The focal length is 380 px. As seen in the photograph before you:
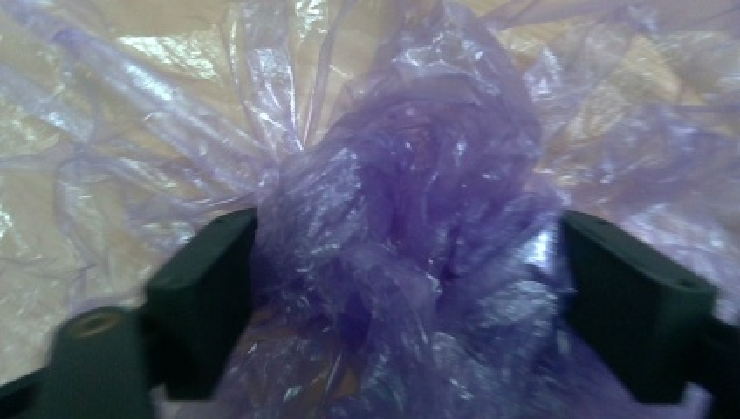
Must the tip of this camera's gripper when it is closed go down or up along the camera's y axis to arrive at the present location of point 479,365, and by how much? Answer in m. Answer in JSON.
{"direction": "down", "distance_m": 0.026}

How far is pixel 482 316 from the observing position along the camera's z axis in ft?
0.259

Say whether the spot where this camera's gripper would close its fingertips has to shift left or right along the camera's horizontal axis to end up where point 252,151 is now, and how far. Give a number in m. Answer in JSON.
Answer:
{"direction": "left", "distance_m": 0.043}

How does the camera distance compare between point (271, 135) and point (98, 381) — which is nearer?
point (98, 381)

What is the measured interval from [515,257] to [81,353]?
0.078 m

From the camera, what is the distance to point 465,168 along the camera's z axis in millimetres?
86

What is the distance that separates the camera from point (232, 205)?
0.110 metres

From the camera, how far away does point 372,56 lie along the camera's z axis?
0.373ft

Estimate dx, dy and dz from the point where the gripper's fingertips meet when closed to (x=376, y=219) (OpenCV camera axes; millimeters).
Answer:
(-7, -4, -31)

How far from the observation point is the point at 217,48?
11.3cm

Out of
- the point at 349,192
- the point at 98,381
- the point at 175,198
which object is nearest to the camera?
the point at 98,381

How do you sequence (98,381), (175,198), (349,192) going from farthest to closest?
(175,198) > (349,192) > (98,381)

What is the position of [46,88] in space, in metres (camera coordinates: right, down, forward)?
(-0.096, -0.036, 0.111)

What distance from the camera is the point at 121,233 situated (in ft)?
0.358

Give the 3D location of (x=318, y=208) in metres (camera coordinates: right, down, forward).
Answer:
(-0.011, 0.000, 0.080)

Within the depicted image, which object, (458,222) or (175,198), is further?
(175,198)

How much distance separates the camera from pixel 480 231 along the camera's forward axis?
84 millimetres

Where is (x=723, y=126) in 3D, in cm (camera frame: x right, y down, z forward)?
(10.8, -2.5, 11.5)

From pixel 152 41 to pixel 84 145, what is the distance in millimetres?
37

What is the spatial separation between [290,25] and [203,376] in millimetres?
98

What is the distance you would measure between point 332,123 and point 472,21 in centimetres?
4.6

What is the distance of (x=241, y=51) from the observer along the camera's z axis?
0.113 metres

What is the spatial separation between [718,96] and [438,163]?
0.098 meters

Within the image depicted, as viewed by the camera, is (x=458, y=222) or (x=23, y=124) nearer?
(x=458, y=222)

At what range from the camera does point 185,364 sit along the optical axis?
6.3cm

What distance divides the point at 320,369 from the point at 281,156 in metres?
0.060

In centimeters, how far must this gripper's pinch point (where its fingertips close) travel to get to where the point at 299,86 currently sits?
5.2
